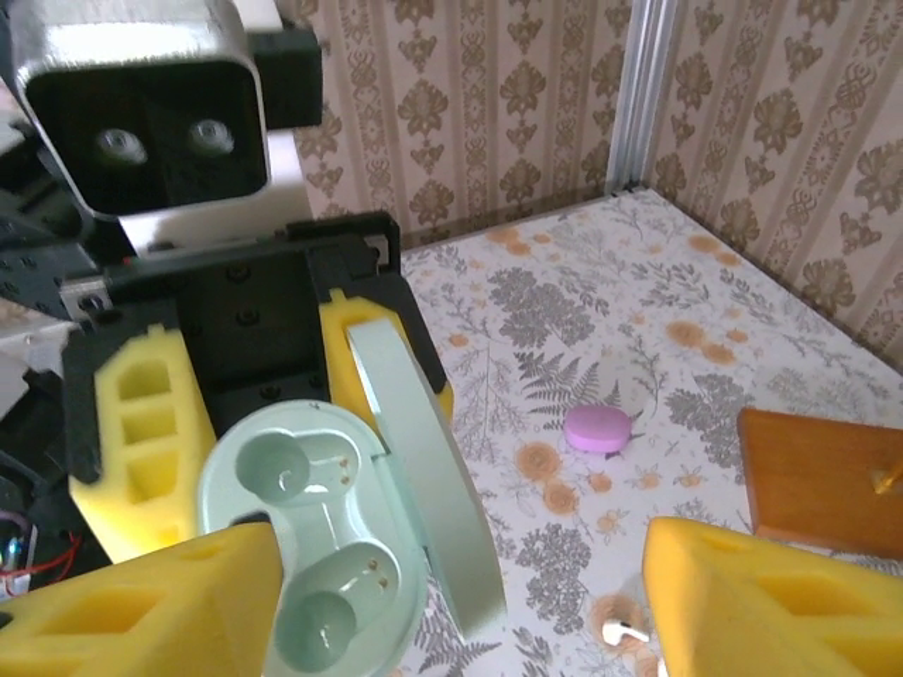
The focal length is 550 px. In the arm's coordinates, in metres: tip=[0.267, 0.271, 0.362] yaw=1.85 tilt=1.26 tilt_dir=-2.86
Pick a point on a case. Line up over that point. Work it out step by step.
Case: at (304, 543)
Where the gripper would land: (462, 547)
Gap right in the picture ≈ -0.031 m
Gap up in the picture ≈ 0.008 m
Picture right, in the arm's axes = (cos(yaw), sin(yaw)) = (cos(1.85), sin(1.85)) = (-0.276, 0.961)
Picture up, in the arm's axes = (-sin(yaw), cos(yaw)) = (-0.961, -0.276)
Move = gap right × picture right + gap up × picture up = -0.031 × (-0.276, 0.961) + 0.008 × (-0.961, -0.276) = (0.001, -0.032) m
Goal = tip + move = (0.267, 0.271) + (0.001, -0.032) = (0.268, 0.239) m
Distance to move = √(0.001² + (-0.032)²) = 0.032 m
Lined up already (within 0.02 m)? 0.032 ≥ 0.02, so no
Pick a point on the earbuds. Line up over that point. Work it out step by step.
Earbuds: at (621, 635)
Where the gripper would land: (462, 547)
Gap right in the picture ≈ 0.106 m
Gap up in the picture ≈ 0.098 m, ignoring height (the point only appears below the landing spot because of the viewpoint)
Picture right, in the arm's axes = (cos(yaw), sin(yaw)) = (cos(1.85), sin(1.85)) = (-0.276, 0.961)
Picture up, in the arm's axes = (-sin(yaw), cos(yaw)) = (-0.961, -0.276)
Move = gap right × picture right + gap up × picture up = 0.106 × (-0.276, 0.961) + 0.098 × (-0.961, -0.276) = (-0.123, 0.075) m
Goal = tip + move = (0.267, 0.271) + (-0.123, 0.075) = (0.144, 0.346) m
Distance to move = √((-0.123)² + 0.075²) = 0.144 m
Lined up already (within 0.02 m)? 0.144 ≥ 0.02, so no
